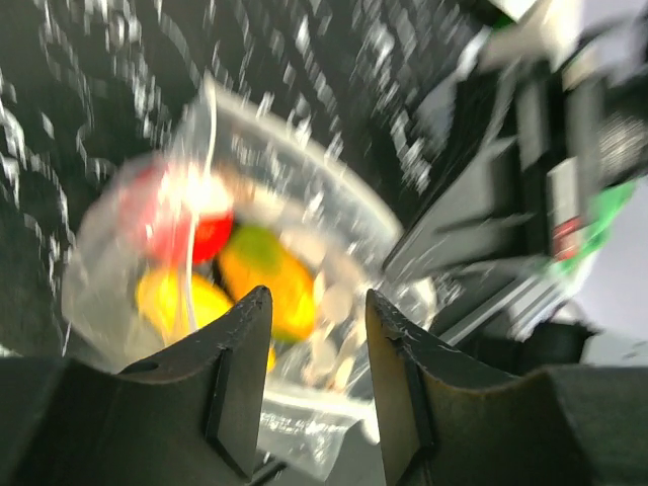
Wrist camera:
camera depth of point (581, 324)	44.7 centimetres.
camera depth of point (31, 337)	26.2 centimetres.
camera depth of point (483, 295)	56.9 centimetres.
